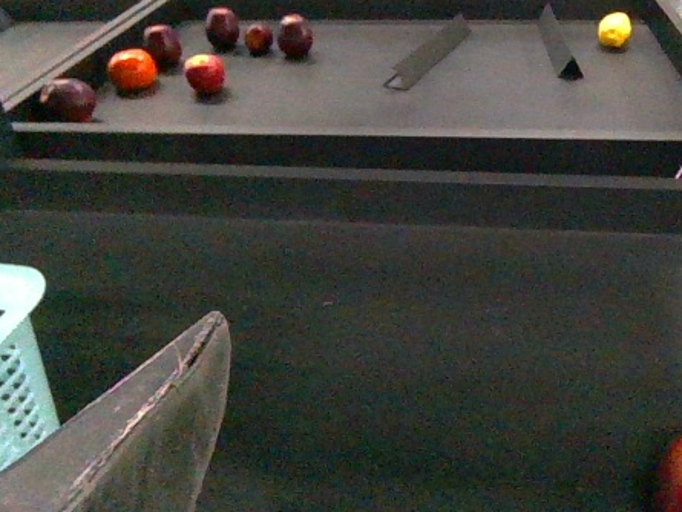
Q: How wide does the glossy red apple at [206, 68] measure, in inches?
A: approximately 2.7 inches
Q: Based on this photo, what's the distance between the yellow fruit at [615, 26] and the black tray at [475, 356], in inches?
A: approximately 36.6 inches
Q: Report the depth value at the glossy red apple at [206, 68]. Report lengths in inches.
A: approximately 44.2 inches
